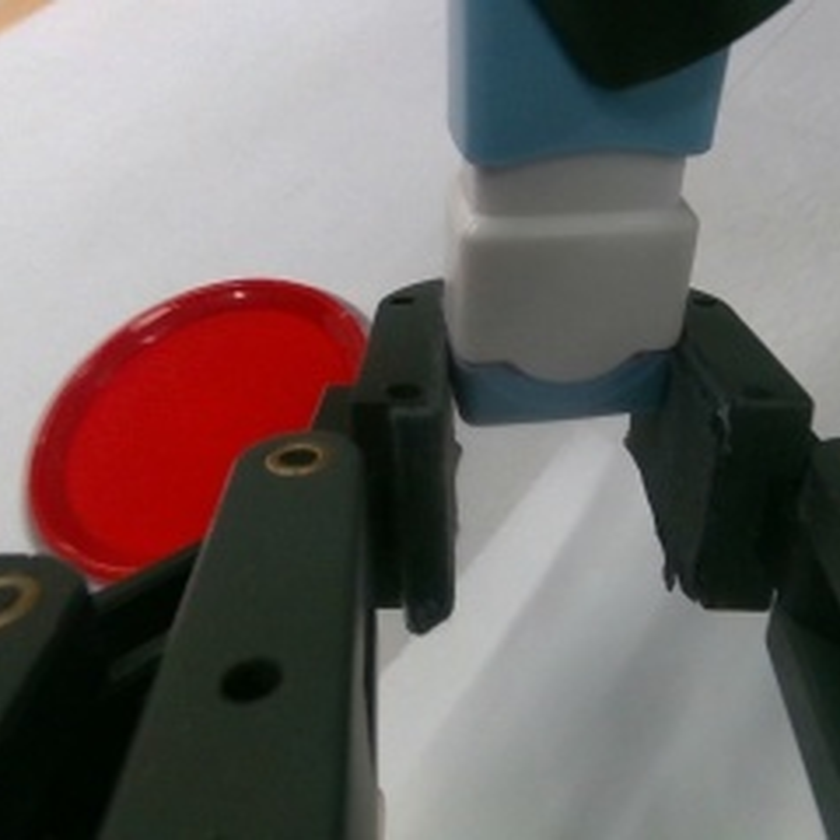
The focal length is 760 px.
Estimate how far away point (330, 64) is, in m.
0.259
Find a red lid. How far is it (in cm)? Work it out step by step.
Position in the image: (208, 376)
Edge pixels: (51, 545), (300, 285)
Apparent size = √((300 − 51)² + (545 − 285)²) = 360 px
Real size ≈ 7.3 cm
Distance = focal length × real size ÷ apparent size = 760 × 7.3 ÷ 360 = 15.4 cm
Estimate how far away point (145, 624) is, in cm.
7.3
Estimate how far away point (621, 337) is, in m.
0.083
